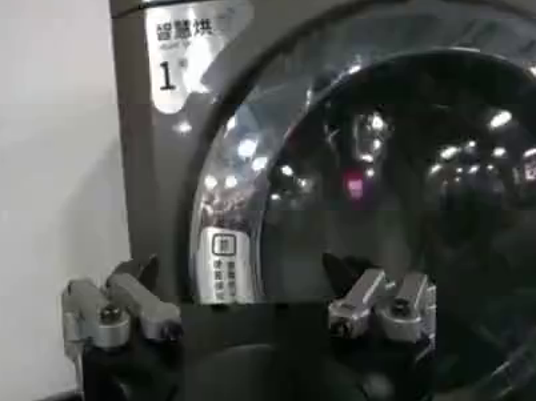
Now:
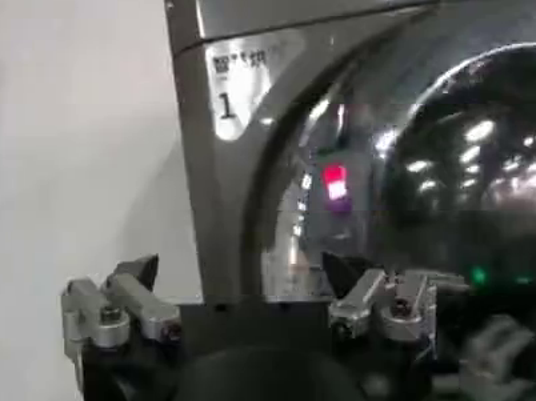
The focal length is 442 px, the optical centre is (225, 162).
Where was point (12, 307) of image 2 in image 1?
out of view
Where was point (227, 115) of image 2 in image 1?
[167, 86]
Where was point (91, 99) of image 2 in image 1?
[38, 73]
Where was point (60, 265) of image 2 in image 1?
out of view
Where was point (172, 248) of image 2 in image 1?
[118, 234]
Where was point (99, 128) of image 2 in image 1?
[46, 105]
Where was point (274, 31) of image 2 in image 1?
out of view
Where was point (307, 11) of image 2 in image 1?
out of view
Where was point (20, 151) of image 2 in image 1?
out of view
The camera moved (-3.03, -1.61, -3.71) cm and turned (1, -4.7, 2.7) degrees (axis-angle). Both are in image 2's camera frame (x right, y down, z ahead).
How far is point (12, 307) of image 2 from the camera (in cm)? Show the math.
Match in image 1: out of view, so can't triangulate
Estimated depth: about 125.0 cm
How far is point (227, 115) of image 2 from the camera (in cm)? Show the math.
Match in image 1: (167, 86)
Lens distortion: small
Without the rotation = (167, 86) rotated by (-1, 4.7, -2.7) degrees = (200, 96)
Shift in x = 200 - 227 = -27 px
Pixels from centre = 200 - 225 = -25 px
Depth = (focal length * move right - pixels from centre * move ahead) / shift = (442 * (-3.03) - (-25) * (-3.71)) / (-27) = (-1339.26 - 92.75) / (-27) = -1432.01 / (-27) = 53.0 cm
